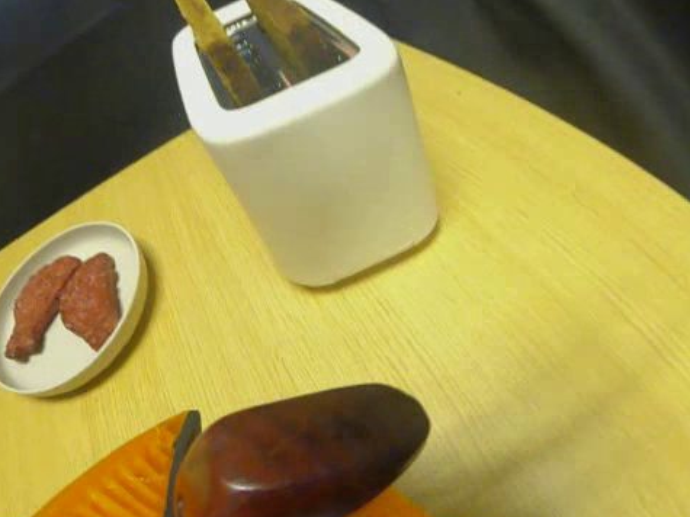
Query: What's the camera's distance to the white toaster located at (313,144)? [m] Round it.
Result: 0.22 m
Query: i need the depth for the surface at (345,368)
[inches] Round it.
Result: 11 in
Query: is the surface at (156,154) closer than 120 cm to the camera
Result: yes
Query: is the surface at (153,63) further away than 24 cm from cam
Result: yes
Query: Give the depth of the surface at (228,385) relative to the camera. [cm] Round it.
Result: 29 cm
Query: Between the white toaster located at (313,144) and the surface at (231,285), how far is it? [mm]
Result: 172 mm
